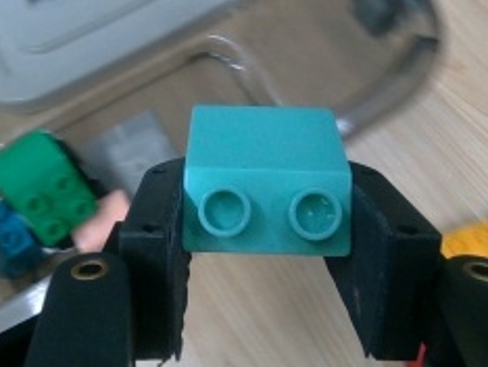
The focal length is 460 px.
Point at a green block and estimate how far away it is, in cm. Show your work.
Position in the image: (38, 182)
Endpoints: (10, 146), (76, 224)
Apparent size = √((76 − 10)² + (224 − 146)²) = 102 px
Actual size ≈ 5.2 cm
Distance from the camera = focal length × actual size / apparent size = 460 × 5.2 / 102 = 23.5 cm
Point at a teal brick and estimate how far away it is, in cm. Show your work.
Position in the image: (267, 180)
Endpoints: (184, 177), (351, 183)
Apparent size = √((351 − 184)² + (183 − 177)²) = 167 px
Actual size ≈ 3.3 cm
Distance from the camera = focal length × actual size / apparent size = 460 × 3.3 / 167 = 9.1 cm
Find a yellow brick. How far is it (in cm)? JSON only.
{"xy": [474, 240], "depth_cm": 23.7}
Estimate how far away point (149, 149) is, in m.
0.283
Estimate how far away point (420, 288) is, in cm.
7.5
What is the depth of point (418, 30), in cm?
15.8
